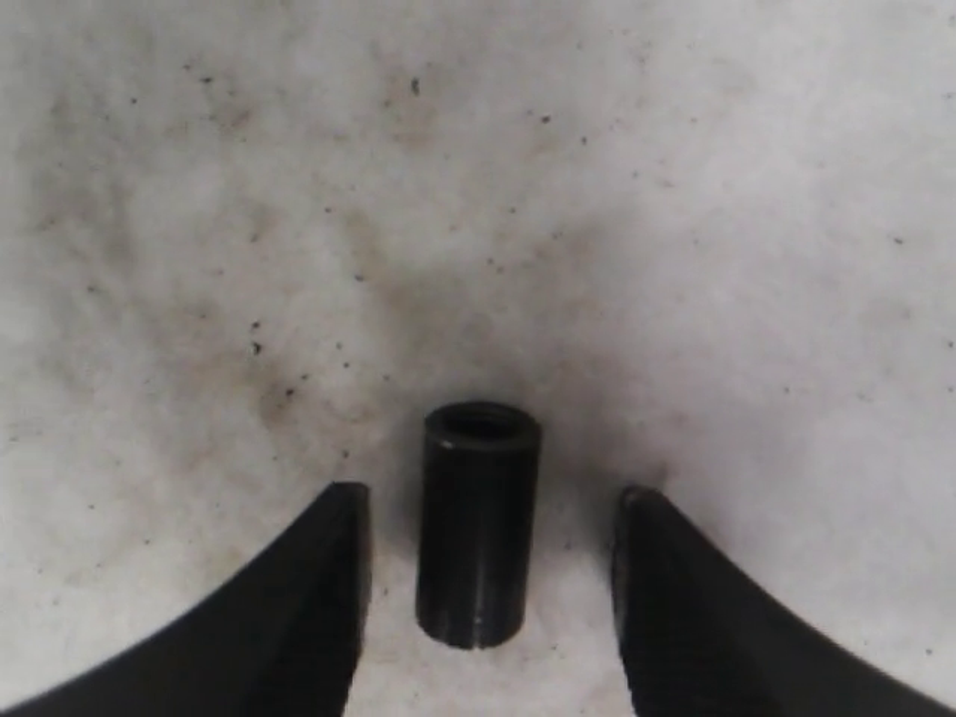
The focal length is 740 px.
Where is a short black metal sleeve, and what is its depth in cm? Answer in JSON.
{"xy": [478, 539], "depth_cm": 11.1}
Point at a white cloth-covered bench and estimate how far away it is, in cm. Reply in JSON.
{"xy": [672, 224], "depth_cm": 11.1}
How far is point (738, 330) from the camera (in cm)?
11.3
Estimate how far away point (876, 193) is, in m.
0.11
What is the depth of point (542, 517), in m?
0.13
